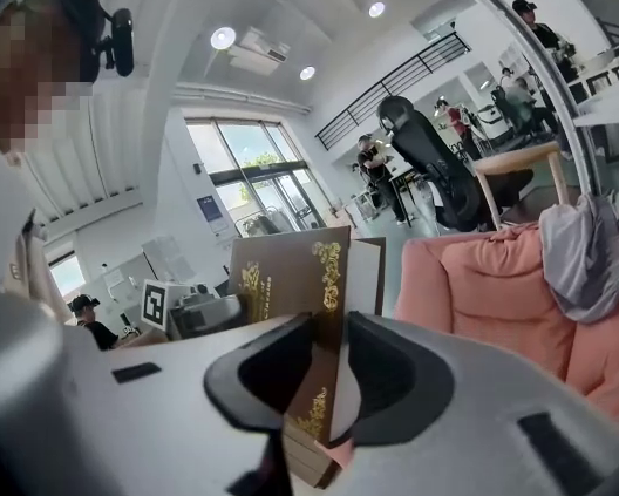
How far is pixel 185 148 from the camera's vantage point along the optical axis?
272.8cm

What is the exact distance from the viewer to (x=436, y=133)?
0.559 meters

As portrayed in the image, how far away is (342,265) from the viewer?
0.114 meters

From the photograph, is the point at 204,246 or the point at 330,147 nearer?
the point at 204,246

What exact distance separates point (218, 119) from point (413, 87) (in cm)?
570.5

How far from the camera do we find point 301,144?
523.1 centimetres

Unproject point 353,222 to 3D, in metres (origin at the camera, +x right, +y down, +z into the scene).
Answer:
(1.188, -0.692, 4.637)

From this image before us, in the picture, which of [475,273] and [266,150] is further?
[266,150]

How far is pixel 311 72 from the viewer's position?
13.199ft

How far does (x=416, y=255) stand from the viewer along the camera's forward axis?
0.505m

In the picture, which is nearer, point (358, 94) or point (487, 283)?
point (487, 283)

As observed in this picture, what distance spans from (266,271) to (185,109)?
16.368 feet

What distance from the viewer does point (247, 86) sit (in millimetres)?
3748

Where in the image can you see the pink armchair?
[511, 296]

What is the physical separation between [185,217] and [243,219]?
1.062 m

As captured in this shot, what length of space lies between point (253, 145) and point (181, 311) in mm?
5276

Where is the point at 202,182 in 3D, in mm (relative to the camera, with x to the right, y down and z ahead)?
(-1970, -1137, 2850)

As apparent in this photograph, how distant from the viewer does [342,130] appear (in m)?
5.331
